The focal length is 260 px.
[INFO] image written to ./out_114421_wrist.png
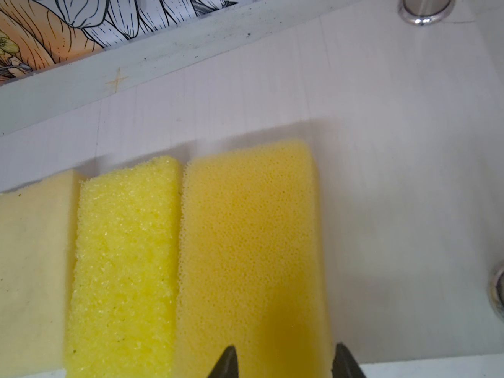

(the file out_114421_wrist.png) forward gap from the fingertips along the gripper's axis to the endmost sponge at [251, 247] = 41 millimetres
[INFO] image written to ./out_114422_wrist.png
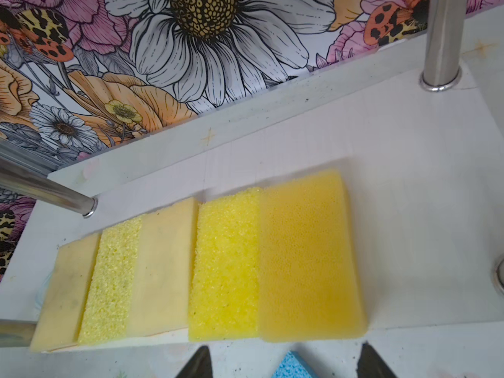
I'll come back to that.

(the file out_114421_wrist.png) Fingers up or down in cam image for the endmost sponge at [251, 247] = Up
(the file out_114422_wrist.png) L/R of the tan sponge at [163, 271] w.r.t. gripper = Left
